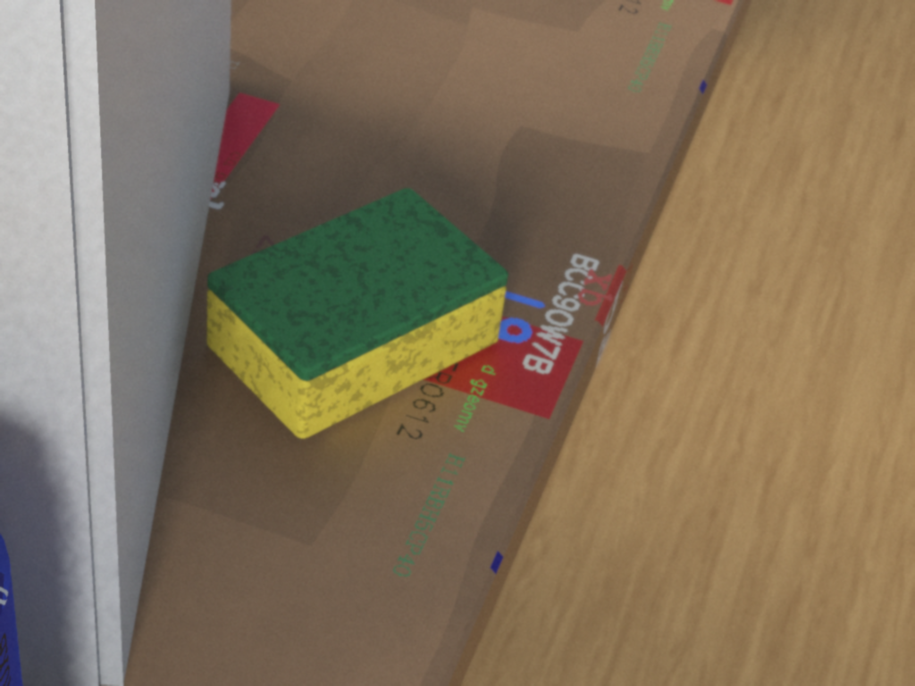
[request] What distance separates the spot at (60,45) from the camera? In cm, please. Leave out the unit.
[reply] 37.9
[request] What is the direct line distance between the sponge located at (354,310) and the spot at (142,394)? In cm, please. Leave out the unit.
[reply] 10.8
[request] Say the depth of the sponge located at (354,310). In cm, please. Leave out the unit.
[reply] 61.2
